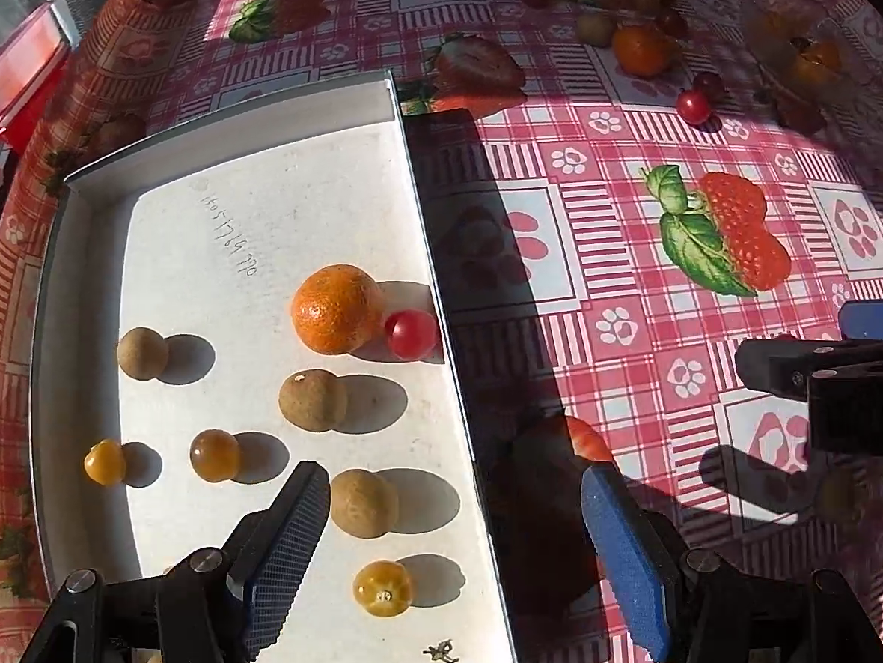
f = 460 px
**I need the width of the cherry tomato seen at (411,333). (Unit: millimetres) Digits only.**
21

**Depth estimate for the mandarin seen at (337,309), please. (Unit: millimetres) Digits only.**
167

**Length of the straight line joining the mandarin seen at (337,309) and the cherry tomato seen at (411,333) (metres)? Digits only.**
0.031

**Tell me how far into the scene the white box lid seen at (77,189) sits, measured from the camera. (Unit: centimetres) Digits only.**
19.8

